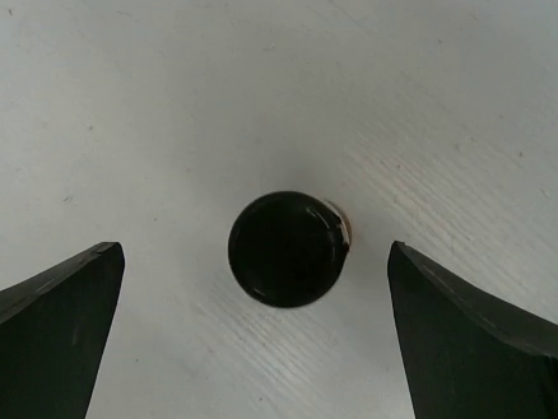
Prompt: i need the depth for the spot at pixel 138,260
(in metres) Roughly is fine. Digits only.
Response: 0.29

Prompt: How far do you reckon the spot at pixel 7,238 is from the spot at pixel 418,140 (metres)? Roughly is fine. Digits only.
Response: 0.25

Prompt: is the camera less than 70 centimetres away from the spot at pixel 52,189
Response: Yep

